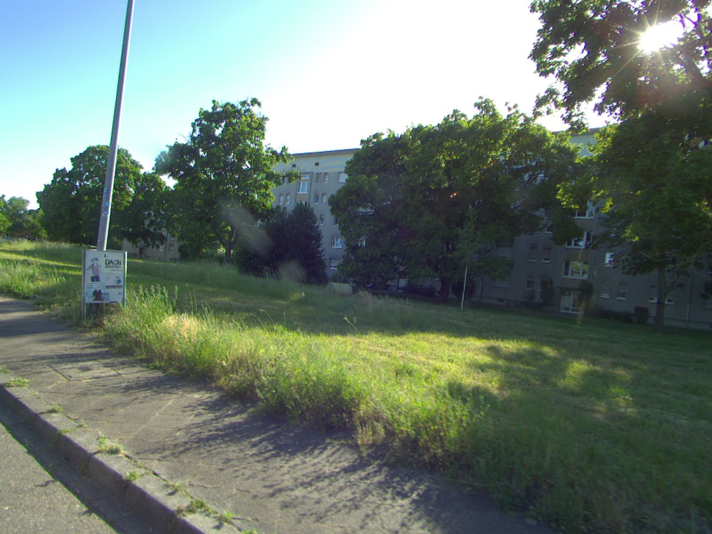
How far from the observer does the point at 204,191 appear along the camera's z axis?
2785 cm

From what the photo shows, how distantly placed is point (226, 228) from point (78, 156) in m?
49.6

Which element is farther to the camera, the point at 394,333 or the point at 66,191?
the point at 66,191

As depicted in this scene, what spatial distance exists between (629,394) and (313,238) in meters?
39.6

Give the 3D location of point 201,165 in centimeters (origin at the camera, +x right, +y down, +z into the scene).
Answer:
(-957, -605, 2703)

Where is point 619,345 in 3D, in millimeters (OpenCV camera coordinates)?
(8094, 2351, 13722)

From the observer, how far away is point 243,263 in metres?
42.4

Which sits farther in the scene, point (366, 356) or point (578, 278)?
point (578, 278)

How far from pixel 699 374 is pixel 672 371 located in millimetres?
813

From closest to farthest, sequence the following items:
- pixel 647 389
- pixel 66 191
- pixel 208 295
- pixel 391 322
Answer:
pixel 647 389
pixel 391 322
pixel 208 295
pixel 66 191

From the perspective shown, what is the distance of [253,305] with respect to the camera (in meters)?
13.3

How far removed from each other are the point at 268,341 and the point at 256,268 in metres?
36.1

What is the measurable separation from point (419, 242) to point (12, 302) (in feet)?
74.5

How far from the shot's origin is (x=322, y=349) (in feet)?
23.5

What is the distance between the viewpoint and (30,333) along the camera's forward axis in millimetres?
6751

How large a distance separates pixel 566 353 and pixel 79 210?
71275mm

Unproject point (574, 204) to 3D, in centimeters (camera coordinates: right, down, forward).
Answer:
(584, -160, 1198)

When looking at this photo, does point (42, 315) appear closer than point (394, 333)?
Yes

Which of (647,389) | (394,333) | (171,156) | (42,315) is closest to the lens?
(647,389)

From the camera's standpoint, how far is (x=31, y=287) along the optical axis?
11.2m

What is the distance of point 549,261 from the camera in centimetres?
4223

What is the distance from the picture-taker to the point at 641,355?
11541 millimetres

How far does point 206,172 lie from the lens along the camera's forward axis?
30.4 m
